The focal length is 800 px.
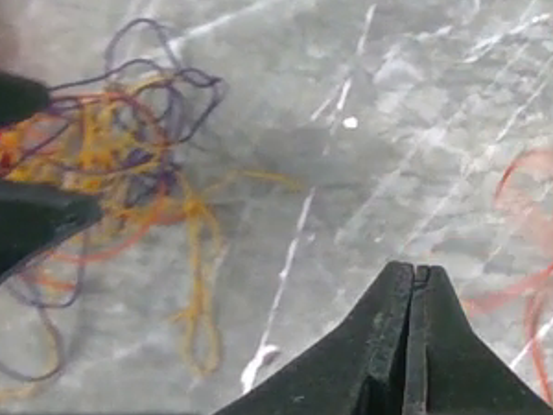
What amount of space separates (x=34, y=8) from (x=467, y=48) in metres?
0.283

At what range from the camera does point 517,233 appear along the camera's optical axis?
357 mm

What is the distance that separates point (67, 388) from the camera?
49.2cm

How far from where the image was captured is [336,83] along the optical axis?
411 mm

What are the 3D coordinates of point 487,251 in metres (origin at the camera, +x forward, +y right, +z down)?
(0.364, 0.099, 0.021)

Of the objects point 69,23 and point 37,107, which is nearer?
point 37,107

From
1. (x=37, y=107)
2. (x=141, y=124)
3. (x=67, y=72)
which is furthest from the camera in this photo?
(x=67, y=72)

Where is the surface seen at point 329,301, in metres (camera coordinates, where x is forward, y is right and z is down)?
(0.406, 0.028, 0.047)

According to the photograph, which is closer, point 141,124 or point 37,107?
point 37,107

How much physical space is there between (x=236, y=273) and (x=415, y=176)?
0.112 metres

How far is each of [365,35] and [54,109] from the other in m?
0.204

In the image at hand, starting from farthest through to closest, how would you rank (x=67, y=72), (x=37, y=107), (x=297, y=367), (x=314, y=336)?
(x=67, y=72)
(x=314, y=336)
(x=37, y=107)
(x=297, y=367)

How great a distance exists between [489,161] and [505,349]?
0.288ft

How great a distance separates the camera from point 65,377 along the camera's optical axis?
0.493m

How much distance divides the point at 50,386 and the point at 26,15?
0.733 ft

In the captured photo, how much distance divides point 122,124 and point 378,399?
41.6 cm

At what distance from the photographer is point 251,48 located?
44.0cm

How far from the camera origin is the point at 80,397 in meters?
0.487

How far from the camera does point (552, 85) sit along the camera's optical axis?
13.84 inches

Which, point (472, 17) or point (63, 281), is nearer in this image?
point (472, 17)

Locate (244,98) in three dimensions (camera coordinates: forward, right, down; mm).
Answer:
(440, -15, -59)

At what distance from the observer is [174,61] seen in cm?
46.6

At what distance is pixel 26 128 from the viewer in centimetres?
51.6
